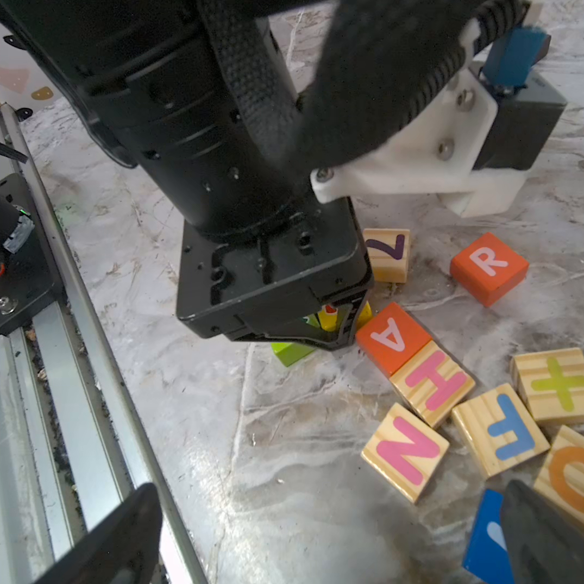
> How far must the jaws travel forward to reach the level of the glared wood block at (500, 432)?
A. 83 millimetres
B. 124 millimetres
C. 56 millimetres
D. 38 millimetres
C
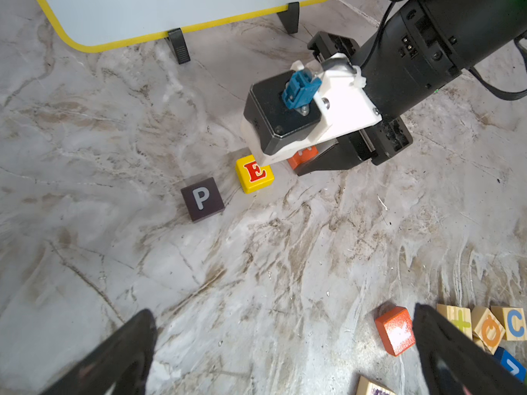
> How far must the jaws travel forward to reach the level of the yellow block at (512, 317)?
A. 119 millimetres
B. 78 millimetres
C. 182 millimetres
A
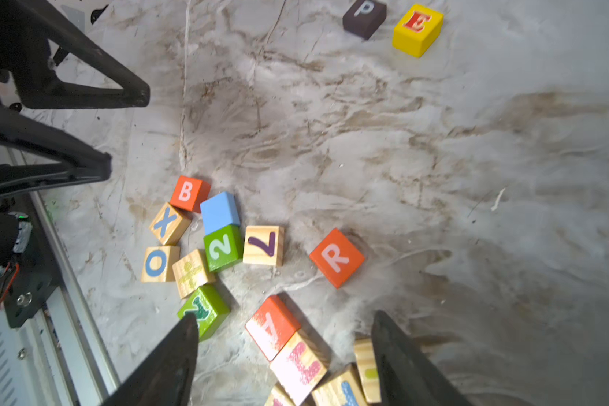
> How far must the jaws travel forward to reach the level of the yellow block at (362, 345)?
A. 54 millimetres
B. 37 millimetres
B
